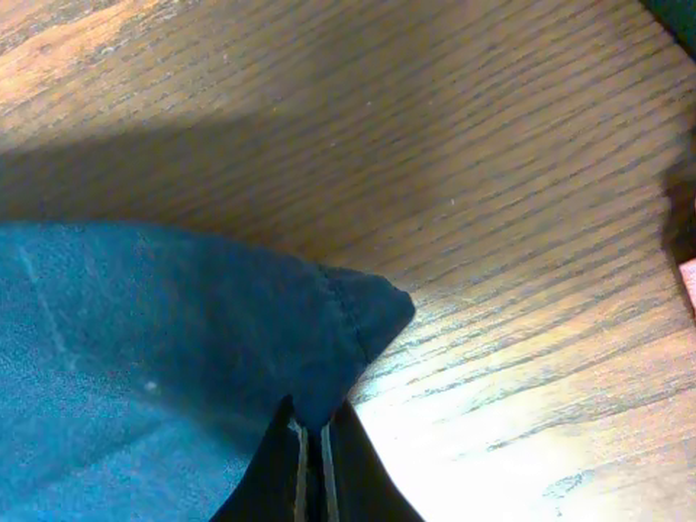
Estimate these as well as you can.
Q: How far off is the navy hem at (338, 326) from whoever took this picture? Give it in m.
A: 0.142 m
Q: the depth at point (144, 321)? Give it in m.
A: 0.152 m
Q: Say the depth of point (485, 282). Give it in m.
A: 0.146 m
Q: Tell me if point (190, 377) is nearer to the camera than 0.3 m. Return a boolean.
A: true
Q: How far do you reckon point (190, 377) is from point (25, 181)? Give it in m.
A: 0.087 m
